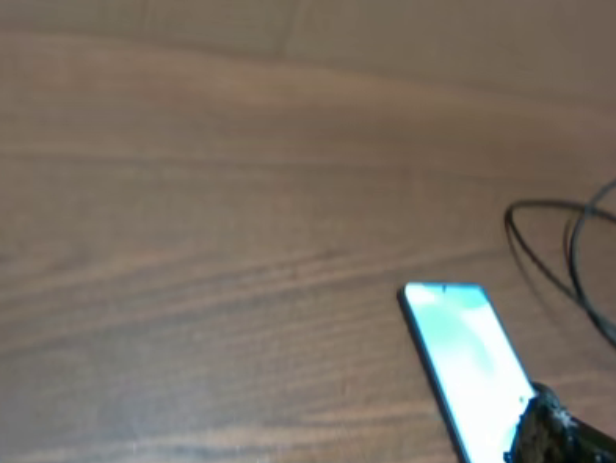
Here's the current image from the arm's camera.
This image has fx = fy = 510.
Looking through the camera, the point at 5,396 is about 0.23 meters away.
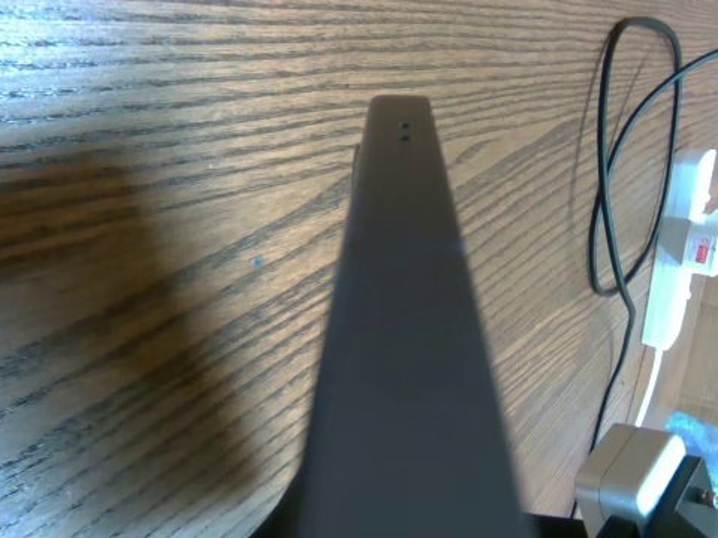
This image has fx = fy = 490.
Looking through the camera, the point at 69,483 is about 0.12 meters away.
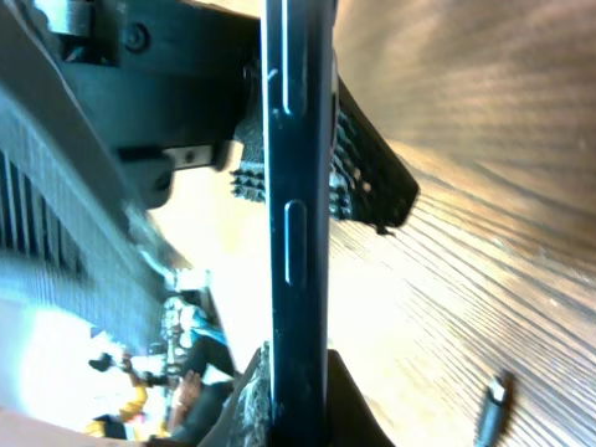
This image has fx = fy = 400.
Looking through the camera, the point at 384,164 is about 0.11 meters away.
